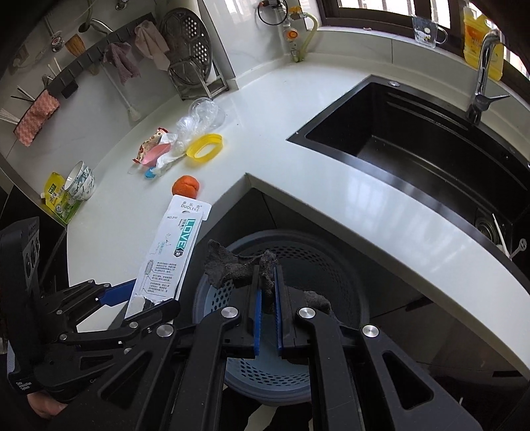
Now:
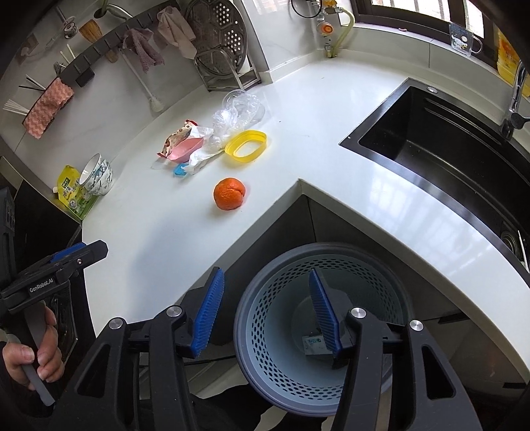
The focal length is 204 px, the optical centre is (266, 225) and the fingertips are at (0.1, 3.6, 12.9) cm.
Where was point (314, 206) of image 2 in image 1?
[267, 197]
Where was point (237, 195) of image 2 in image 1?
[190, 190]
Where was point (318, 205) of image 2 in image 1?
[268, 196]
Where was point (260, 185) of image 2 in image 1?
[213, 181]
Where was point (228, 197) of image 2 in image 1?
[183, 191]
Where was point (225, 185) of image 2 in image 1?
[181, 181]
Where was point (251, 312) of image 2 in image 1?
[209, 298]
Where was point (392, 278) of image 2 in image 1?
[343, 264]
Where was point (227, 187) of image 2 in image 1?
[182, 183]
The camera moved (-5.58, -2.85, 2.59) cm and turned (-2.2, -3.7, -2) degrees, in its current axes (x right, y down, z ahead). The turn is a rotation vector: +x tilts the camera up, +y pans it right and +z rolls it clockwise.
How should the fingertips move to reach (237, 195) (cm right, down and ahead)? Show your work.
In image 1: (190, 190)
Lens distortion: too large to triangulate
Depth ≈ 27.9 cm
Right of the camera = (x - centre x) * depth / focal length = (237 - 266) * 27.9 / 204 = -4.0 cm
Down from the camera = (y - centre y) * depth / focal length = (195 - 225) * 27.9 / 204 = -4.1 cm
Offset = (right, down, depth) - fingertips = (-4.0, -4.1, 27.9) - (0.1, 3.6, 12.9) = (-4.1, -7.7, 15.0) cm
Is that point where the fingertips would close? no
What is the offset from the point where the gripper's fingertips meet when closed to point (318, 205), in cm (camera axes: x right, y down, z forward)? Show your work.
In image 1: (268, 196)
Lens distortion: small
Corrected for the turn = (268, 196) rotated by (2.2, 3.7, 2) degrees = (282, 188)
Shift in x = 282 - 318 = -36 px
Pixels from centre = 282 - 266 = 16 px
Depth = (focal length * move right - pixels from centre * move ahead) / shift = (204 * (-5.58) - 16 * 2.59) / (-36) = (-1138.32 - 41.44) / (-36) = -1179.76 / (-36) = 32.8 cm
Right of the camera ≈ 8.6 cm
Down from the camera ≈ -3.5 cm
Offset = (right, down, depth) - fingertips = (8.6, -3.5, 32.8) - (0.1, 3.6, 12.9) = (8.5, -7.1, 19.9) cm
Is that point where the fingertips would close? no
